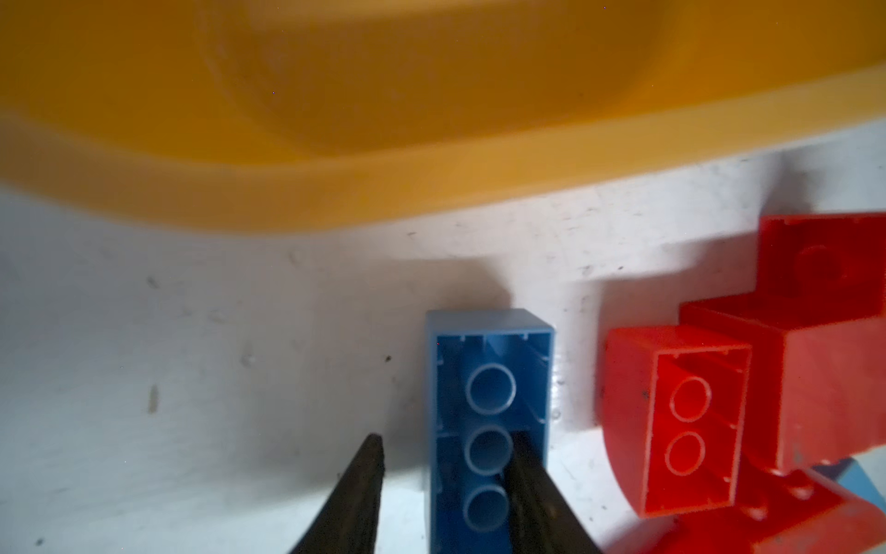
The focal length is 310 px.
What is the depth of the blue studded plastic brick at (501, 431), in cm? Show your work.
Real size ≈ 3.2 cm
Endpoints: (429, 432), (548, 431)
Apparent size = √((548 - 429)² + (432 - 431)²) = 119 px
Depth = focal length × real size / apparent size = 310 × 3.2 / 119 = 8.3 cm
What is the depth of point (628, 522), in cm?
11.9
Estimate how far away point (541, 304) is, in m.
0.104
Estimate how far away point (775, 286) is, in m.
0.109
